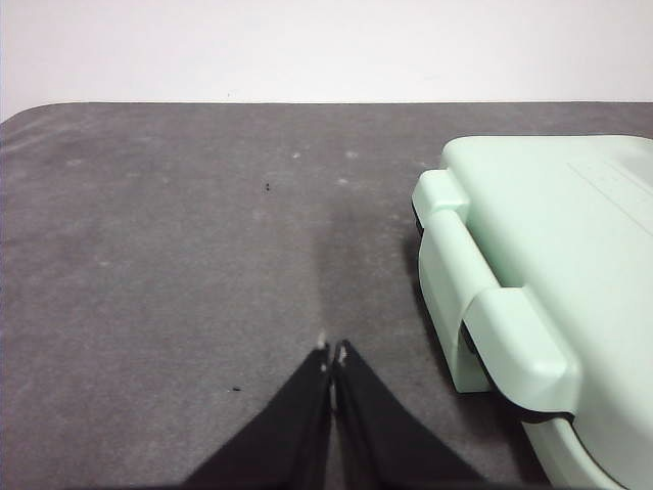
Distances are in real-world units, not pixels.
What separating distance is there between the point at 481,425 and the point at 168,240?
26.3 centimetres

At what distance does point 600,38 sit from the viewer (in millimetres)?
648

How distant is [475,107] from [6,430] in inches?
25.59

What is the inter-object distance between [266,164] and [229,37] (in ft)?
0.77

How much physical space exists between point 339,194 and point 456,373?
0.24 metres

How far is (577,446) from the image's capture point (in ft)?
0.55

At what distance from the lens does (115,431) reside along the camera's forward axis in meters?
0.23

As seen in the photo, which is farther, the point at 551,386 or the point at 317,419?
the point at 551,386

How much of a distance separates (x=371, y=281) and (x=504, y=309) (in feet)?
0.47

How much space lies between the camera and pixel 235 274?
336 mm

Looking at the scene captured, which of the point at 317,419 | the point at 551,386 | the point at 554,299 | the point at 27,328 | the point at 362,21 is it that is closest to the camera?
the point at 317,419

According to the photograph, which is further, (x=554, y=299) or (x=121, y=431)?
(x=121, y=431)

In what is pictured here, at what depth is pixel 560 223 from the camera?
23.3cm

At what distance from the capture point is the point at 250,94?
0.67 metres

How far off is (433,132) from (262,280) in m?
0.36

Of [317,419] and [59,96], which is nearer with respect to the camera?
[317,419]

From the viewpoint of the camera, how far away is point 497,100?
69.2cm

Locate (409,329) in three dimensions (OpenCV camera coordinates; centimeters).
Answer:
(5.2, 5.3, 29.1)

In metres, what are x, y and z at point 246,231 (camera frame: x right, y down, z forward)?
(-0.066, -0.011, 0.385)

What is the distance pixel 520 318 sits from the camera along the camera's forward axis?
0.618 ft

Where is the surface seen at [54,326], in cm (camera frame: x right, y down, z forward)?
(-16.7, 5.0, 28.9)

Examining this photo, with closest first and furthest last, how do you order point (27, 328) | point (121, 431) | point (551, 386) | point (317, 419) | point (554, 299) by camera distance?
point (317, 419), point (551, 386), point (554, 299), point (121, 431), point (27, 328)

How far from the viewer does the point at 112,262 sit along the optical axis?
346 millimetres
